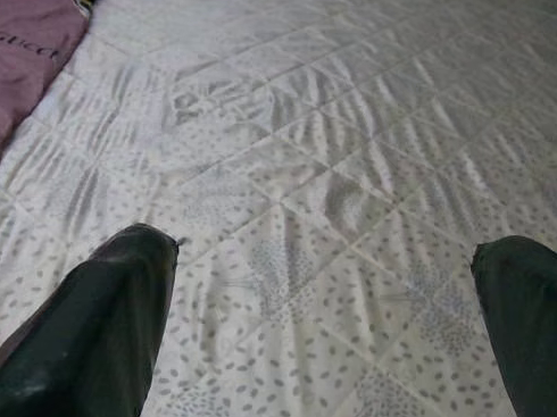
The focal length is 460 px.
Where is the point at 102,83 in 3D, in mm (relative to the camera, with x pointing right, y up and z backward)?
(-248, 176, -664)

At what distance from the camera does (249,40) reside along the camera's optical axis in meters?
0.795

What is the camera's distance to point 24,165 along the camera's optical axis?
53.2 cm

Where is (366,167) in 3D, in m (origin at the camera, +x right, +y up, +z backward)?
(0.112, 0.051, -0.582)

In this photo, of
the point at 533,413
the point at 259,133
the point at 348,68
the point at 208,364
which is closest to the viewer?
the point at 533,413

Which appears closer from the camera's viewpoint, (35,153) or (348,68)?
(35,153)

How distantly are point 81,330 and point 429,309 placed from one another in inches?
16.63

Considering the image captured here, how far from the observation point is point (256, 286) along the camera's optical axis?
440 millimetres

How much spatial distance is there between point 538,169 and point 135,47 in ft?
2.057

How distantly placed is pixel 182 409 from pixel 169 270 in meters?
0.298

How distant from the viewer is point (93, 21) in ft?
2.596

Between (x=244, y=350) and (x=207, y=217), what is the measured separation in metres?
0.161

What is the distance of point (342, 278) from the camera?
1.493ft

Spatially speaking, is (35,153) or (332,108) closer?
(35,153)

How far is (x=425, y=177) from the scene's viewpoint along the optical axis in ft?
1.906

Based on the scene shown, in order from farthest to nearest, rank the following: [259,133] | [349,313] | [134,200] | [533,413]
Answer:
[259,133] > [134,200] > [349,313] > [533,413]

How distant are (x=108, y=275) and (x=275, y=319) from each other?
357 millimetres

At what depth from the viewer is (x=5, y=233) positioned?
1.511 ft

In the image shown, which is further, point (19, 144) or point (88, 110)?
point (88, 110)

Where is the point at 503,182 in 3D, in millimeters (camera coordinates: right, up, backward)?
(292, 34, -590)

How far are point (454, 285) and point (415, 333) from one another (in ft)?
0.257

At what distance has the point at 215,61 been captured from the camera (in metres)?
0.733

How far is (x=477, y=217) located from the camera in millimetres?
538
